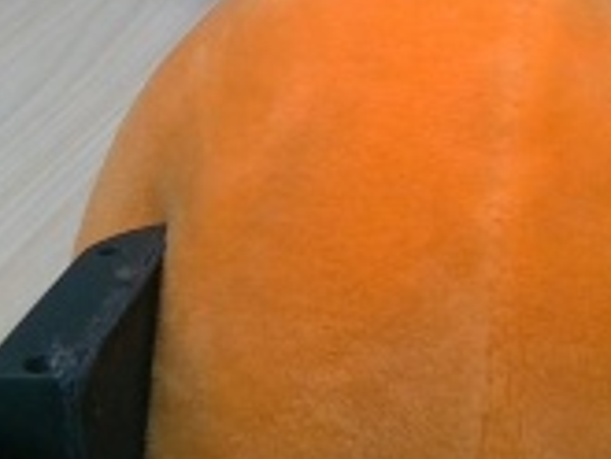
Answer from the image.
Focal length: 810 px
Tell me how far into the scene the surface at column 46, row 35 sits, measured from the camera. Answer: Somewhere near 14.8in.
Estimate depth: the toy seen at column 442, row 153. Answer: Roughly 2.9in from the viewpoint.
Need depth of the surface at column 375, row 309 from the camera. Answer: Looks like 2.8in.
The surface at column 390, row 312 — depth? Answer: Its depth is about 2.7in.
